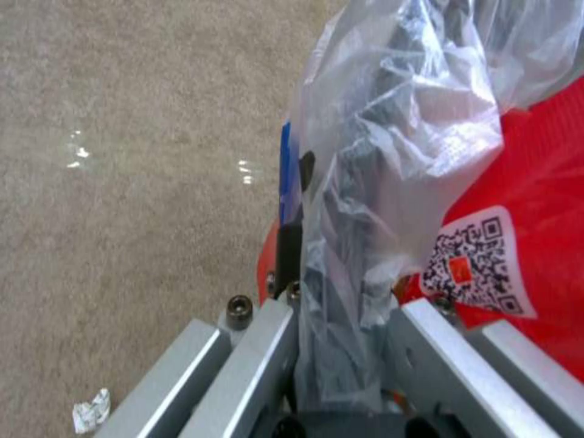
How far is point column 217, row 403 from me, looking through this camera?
Depth: 6.4cm.
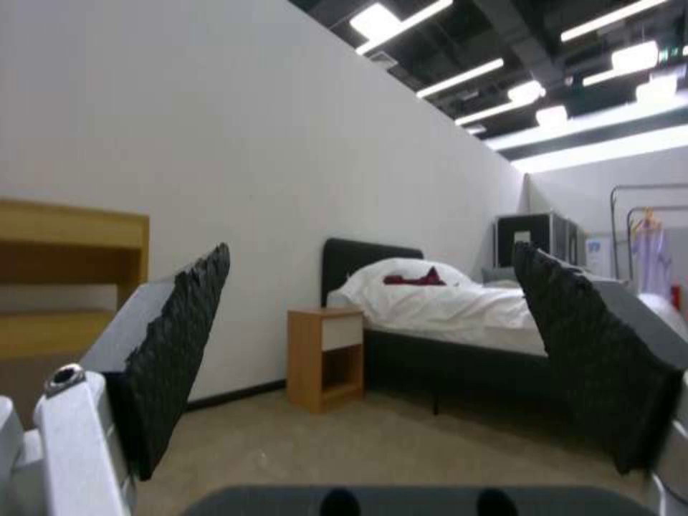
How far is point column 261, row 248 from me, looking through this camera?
Depth: 239.5cm.
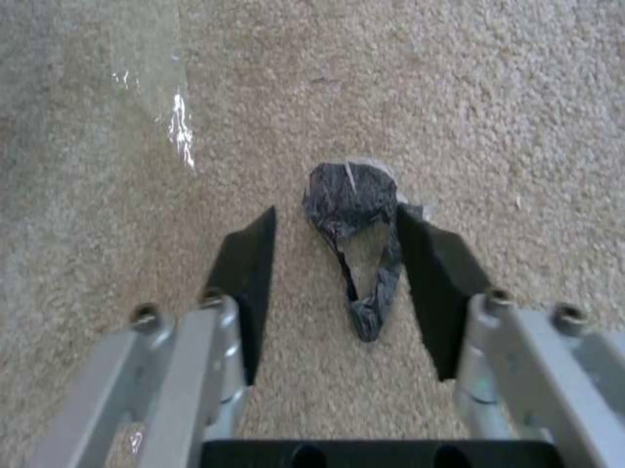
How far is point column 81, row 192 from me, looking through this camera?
Depth: 16.1cm.
